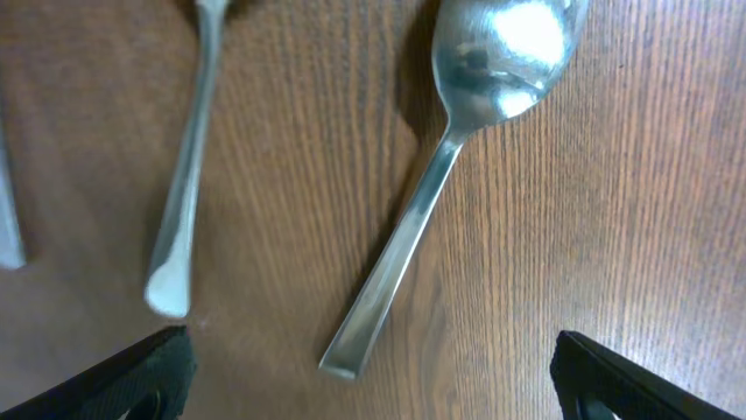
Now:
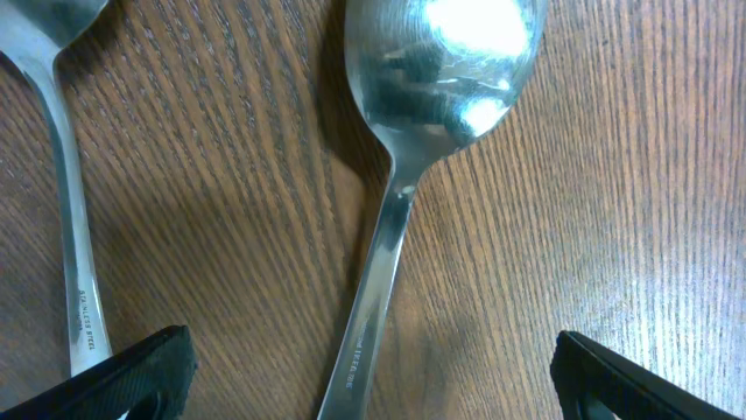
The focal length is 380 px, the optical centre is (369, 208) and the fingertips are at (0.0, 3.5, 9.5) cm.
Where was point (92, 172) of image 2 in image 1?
[214, 92]
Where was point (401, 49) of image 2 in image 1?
[473, 42]
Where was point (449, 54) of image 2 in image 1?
[507, 49]
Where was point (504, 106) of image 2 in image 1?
[536, 99]
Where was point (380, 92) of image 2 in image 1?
[452, 69]
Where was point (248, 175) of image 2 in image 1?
[332, 119]
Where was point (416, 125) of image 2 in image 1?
[473, 97]
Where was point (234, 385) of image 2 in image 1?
[275, 293]
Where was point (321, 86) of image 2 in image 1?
[403, 60]
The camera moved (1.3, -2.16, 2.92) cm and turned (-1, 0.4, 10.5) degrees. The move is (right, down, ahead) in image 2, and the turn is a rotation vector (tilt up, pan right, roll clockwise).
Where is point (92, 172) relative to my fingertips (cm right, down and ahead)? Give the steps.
In image 1: (214, 92)
Lens distortion: small
Corrected for the turn = (214, 92) rotated by (1, -0.4, -10.5) degrees = (191, 115)
Parallax in x = 191 − 92 = 99 px
Pixels from centre = 191 − 369 = -178 px
Depth = (focal length × move right − pixels from centre × move ahead) ÷ parallax = (380 × 1.3 − (-178) × 2.92) ÷ 99 = (494 − (-519.76)) ÷ 99 = 1013.76 ÷ 99 = 10.2 cm
Right of the camera = (x − centre x) × depth ÷ focal length = (92 − 369) × 10.2 ÷ 380 = -7.4 cm
Down from the camera = (y − centre y) × depth ÷ focal length = (172 − 208) × 10.2 ÷ 380 = -1.0 cm
From the fingertips = (right, down, depth) − fingertips = (-7.4, -1.0, 10.2) − (0.0, 3.5, 9.5) = (-7.4, -4.5, 0.7) cm
If I closed now, would that point be between the fingertips? no
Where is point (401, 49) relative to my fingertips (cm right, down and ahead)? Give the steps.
In image 1: (473, 42)
Lens distortion: small
Corrected for the turn = (473, 42) rotated by (1, -0.4, -10.5) degrees = (438, 18)
Parallax in x = 438 − 401 = 37 px
Pixels from centre = 438 − 369 = 69 px
Depth = (focal length × move right − pixels from centre × move ahead) ÷ parallax = (380 × 1.3 − 69 × 2.92) ÷ 37 = (494 − 201.48) ÷ 37 = 292.52 ÷ 37 = 7.9 cm
Right of the camera = (x − centre x) × depth ÷ focal length = (401 − 369) × 7.9 ÷ 380 = 0.7 cm
Down from the camera = (y − centre y) × depth ÷ focal length = (49 − 208) × 7.9 ÷ 380 = -3.3 cm
From the fingertips = (right, down, depth) − fingertips = (0.7, -3.3, 7.9) − (0.0, 3.5, 9.5) = (0.7, -6.8, -1.6) cm
If I closed now, would that point be between the fingertips? no
